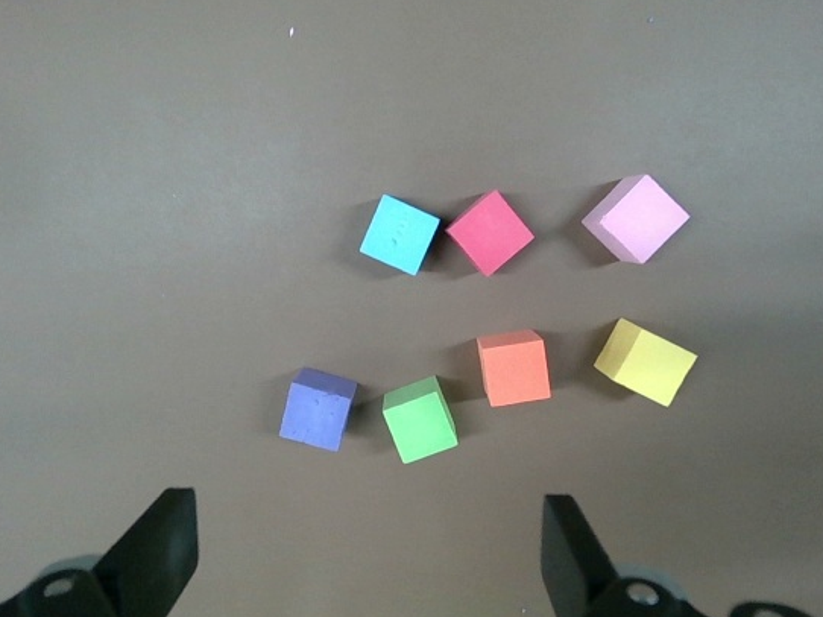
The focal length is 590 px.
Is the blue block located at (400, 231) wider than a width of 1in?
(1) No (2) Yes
(2) Yes
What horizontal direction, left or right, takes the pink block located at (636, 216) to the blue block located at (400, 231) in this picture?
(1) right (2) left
(2) left
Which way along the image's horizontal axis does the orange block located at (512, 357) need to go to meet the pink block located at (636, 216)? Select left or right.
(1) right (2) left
(1) right
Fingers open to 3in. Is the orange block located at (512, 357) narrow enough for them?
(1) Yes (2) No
(1) Yes
